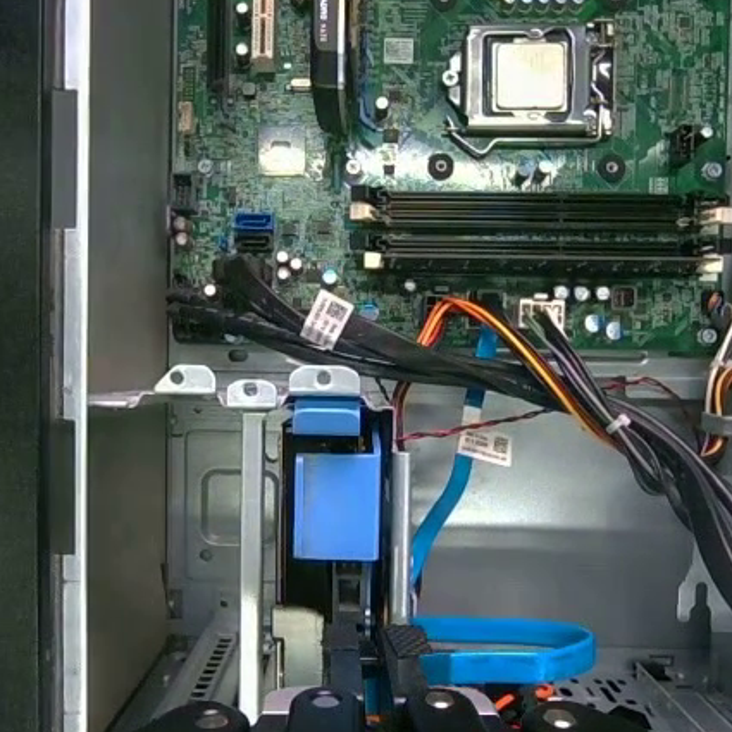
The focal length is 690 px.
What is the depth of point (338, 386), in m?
0.166
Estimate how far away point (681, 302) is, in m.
0.301
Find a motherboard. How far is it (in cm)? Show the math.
Pixel: (500, 138)
Edges: (173, 163), (727, 163)
Span in pixels = 727 − 173 = 554 px
Physical span ≈ 24.7 cm
Depth = focal length × physical span / span in pixels = 690 × 24.7 / 554 = 30.8 cm
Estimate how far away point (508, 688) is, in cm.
16.4
